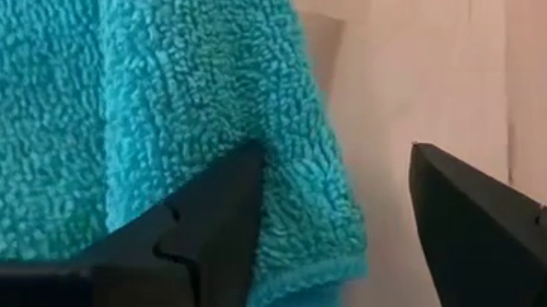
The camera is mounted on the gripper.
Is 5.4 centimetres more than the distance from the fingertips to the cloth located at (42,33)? no
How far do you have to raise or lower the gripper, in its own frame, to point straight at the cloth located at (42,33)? 2.9 centimetres up
